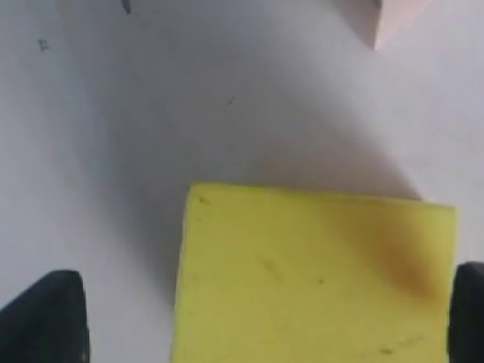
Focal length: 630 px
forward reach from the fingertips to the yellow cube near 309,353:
0.009 meters
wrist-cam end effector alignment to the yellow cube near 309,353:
Right by 0.009 meters, down by 0.016 meters
